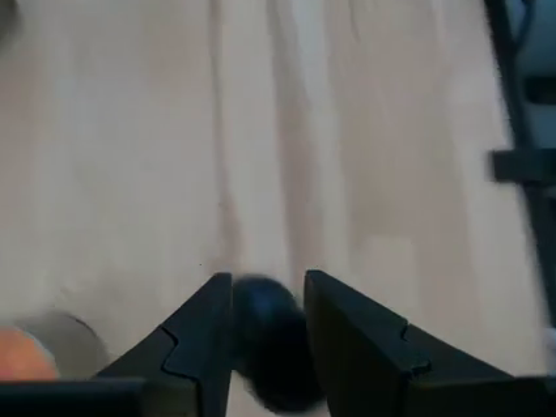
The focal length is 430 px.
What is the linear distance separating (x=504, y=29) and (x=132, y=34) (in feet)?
1.038

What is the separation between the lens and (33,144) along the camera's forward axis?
297 millimetres

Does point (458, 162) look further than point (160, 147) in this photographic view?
Yes

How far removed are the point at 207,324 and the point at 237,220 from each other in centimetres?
23.9

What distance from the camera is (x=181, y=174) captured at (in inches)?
12.29

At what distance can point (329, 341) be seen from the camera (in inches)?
3.52

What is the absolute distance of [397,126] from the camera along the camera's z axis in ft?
1.155

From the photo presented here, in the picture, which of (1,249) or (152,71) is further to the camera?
(152,71)

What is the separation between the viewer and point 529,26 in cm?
38.4

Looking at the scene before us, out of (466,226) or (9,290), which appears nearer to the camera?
(9,290)

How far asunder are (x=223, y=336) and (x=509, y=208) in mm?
335

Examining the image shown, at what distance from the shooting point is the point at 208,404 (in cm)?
6.4

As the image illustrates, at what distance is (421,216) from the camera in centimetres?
33.9

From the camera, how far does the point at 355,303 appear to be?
86 millimetres

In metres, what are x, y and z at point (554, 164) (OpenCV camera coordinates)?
(0.220, -0.036, 0.368)

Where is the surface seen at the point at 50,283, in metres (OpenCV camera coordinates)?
(-0.159, 0.052, 0.279)

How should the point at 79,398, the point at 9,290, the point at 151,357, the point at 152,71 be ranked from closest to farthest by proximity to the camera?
the point at 79,398, the point at 151,357, the point at 9,290, the point at 152,71

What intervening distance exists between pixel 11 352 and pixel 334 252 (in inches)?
8.54

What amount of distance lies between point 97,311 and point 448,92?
12.77 inches

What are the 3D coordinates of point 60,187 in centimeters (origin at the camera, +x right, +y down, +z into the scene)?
(-15.9, -1.5, 29.4)

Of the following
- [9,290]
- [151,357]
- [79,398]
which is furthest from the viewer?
[9,290]

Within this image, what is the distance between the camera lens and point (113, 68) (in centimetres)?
32.1

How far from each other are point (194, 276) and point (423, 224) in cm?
17.7
